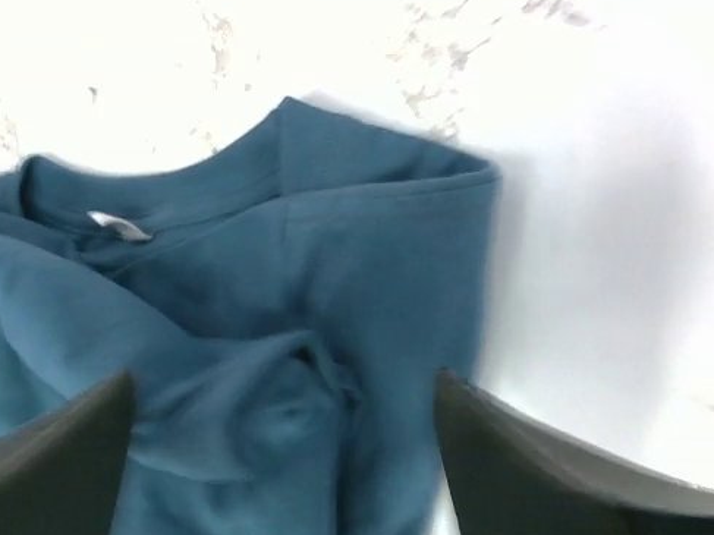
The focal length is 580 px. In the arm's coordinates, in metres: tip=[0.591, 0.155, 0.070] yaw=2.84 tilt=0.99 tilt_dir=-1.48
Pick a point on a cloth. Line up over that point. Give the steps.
Cloth: pixel (289, 290)
Where the gripper would land: (313, 381)
Gap right in the picture: about -0.014 m
Gap up in the picture: about 0.027 m
Picture right, in the arm's axes = (cos(yaw), sin(yaw)) = (cos(2.84), sin(2.84)) = (-0.955, 0.297)
Picture up, in the arm's axes = (-sin(yaw), cos(yaw)) = (-0.297, -0.955)
Move = gap right * picture right + gap up * picture up = -0.014 * (-0.955, 0.297) + 0.027 * (-0.297, -0.955) = (0.005, -0.030) m
New position = tip + move = (0.591, 0.155) + (0.005, -0.030) = (0.596, 0.125) m
Distance to move = sqrt(0.005^2 + (-0.030)^2) = 0.030 m
Lined up to begin with (within 0.02 m)? 0.030 >= 0.02, so no
